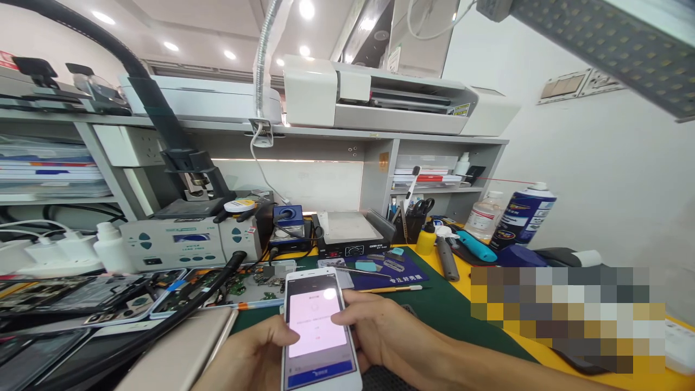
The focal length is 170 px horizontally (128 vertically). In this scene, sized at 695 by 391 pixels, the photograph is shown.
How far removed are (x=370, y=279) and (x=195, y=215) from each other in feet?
1.117

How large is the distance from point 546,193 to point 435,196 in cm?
27.7

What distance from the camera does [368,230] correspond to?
0.412 metres

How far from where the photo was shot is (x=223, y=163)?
488 mm

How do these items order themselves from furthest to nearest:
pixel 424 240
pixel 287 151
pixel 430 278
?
1. pixel 287 151
2. pixel 424 240
3. pixel 430 278

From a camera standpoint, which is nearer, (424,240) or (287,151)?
(424,240)

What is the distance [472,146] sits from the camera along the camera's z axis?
51.9 centimetres

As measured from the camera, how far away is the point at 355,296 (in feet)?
0.700

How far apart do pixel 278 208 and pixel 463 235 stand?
1.554ft

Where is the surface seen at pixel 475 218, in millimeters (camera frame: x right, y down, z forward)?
(364, 84, 484)

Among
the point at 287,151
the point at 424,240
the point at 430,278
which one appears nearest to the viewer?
the point at 430,278

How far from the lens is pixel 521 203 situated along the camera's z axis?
1.218ft

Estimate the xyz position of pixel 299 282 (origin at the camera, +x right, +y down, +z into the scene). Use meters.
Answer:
(-0.060, 0.152, 0.228)

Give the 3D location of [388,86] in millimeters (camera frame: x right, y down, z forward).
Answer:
(116, -388, 466)

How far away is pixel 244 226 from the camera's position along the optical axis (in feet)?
1.013

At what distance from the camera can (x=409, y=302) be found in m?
0.284

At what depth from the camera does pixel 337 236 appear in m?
0.380

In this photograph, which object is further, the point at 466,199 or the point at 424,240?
the point at 466,199

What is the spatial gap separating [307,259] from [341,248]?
83mm

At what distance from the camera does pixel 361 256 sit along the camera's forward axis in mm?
377

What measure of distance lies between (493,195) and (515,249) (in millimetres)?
181

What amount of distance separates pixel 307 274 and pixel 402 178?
335 mm
